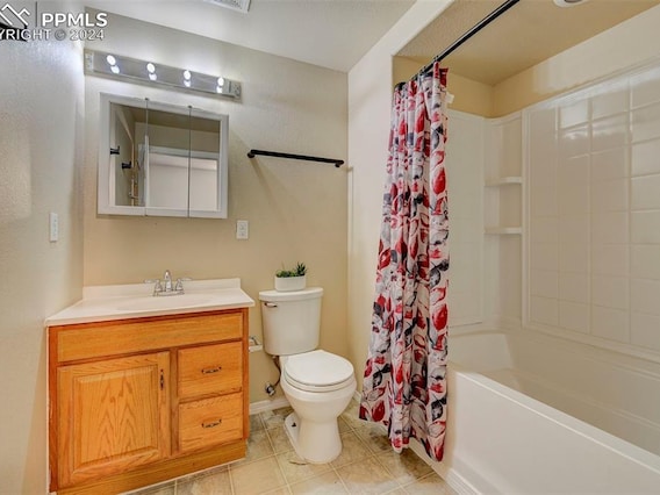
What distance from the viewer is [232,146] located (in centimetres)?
196

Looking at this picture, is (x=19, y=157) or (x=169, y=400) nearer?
(x=19, y=157)

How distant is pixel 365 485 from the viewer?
1404 mm

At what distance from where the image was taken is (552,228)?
1967mm

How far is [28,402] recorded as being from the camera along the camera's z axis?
1074 millimetres

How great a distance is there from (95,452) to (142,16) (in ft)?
7.34

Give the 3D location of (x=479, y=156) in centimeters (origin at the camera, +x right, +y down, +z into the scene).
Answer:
(111, -68, 222)

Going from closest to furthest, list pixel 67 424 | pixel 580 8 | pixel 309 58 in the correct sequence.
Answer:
pixel 67 424, pixel 580 8, pixel 309 58

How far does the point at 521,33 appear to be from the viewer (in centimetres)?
173

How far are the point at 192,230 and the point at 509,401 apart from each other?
1.84m

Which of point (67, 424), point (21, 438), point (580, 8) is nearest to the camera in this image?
point (21, 438)

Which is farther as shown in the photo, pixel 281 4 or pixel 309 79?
pixel 309 79

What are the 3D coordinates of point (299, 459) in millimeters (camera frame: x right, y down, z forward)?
(-159, 1103, 1569)

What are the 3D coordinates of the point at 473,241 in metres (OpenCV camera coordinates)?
(1.06, -0.05, 2.21)

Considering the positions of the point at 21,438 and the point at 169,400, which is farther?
the point at 169,400

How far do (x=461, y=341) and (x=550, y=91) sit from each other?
1.77 meters

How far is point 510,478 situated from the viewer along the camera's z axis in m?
1.16

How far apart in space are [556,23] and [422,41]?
73 cm

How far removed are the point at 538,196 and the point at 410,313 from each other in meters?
1.31

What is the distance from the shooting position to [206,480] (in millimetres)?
1446

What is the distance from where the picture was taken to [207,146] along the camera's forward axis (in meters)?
1.86

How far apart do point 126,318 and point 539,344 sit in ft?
7.83

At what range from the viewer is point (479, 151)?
7.30ft
